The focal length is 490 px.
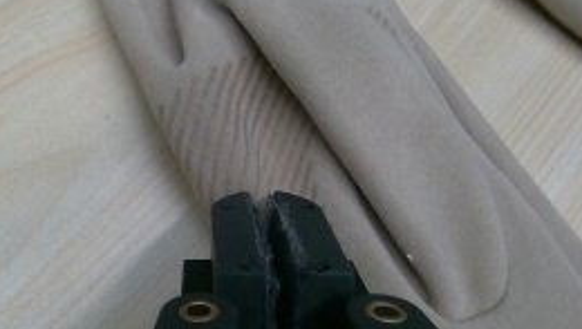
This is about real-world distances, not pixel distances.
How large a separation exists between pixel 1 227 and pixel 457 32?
0.484 ft

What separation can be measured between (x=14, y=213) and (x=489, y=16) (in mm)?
159

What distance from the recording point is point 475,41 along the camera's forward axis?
0.17 m

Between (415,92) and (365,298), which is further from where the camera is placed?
(415,92)

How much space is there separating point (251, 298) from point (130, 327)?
4.3cm

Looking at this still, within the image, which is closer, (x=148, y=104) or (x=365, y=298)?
(x=365, y=298)

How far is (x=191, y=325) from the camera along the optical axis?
0.07m

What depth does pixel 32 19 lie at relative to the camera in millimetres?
135

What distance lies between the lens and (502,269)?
0.10 m

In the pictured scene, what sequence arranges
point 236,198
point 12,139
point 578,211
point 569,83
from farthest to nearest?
point 569,83
point 578,211
point 12,139
point 236,198

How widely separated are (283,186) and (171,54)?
0.04 metres

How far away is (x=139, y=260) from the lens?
0.358 ft

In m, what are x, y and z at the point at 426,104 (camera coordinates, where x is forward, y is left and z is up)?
(0.114, -0.029, 0.013)

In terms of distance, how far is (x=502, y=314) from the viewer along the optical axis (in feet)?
0.33

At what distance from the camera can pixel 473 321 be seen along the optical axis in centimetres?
10.0

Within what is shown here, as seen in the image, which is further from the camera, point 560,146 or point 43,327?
point 560,146

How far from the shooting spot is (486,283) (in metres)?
0.10

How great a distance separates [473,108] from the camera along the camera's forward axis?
0.500ft

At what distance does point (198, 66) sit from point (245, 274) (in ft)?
0.20

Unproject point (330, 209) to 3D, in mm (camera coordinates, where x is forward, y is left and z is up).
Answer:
(108, -8, -10)

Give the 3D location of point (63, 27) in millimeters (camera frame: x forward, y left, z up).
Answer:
(135, 66, 40)

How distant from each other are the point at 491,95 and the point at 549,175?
0.03 meters

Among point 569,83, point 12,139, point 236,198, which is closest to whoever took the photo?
point 236,198
